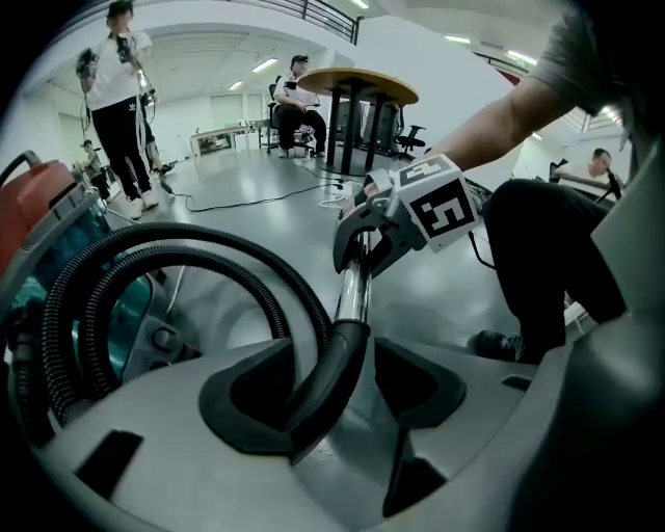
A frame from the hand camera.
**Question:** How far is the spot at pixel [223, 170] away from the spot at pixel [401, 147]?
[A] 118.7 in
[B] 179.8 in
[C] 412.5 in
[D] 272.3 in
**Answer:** A

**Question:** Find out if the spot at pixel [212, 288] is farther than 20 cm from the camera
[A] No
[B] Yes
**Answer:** B

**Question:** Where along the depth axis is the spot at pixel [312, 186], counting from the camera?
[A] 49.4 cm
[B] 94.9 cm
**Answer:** B

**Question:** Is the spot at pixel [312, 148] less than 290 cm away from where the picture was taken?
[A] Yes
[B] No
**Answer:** A

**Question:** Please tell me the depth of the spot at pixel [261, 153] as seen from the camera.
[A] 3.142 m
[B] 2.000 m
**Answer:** B

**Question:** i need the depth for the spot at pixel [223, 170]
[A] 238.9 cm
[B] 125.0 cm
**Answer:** B

